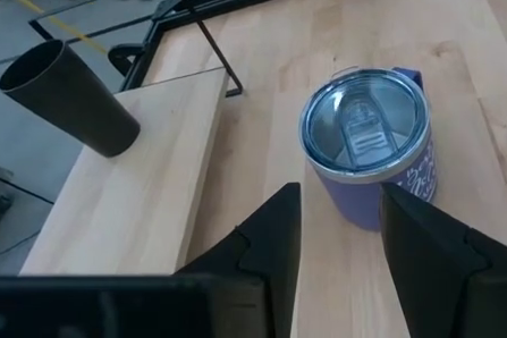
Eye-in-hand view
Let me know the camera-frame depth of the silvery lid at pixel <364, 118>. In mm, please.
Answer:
280 millimeters
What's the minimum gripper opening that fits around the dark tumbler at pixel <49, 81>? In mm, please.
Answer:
69 millimeters
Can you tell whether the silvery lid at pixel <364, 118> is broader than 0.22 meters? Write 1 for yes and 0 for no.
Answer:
0
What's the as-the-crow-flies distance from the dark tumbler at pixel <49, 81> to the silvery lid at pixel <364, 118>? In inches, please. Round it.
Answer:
12 inches
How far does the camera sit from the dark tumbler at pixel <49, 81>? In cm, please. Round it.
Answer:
35 centimeters
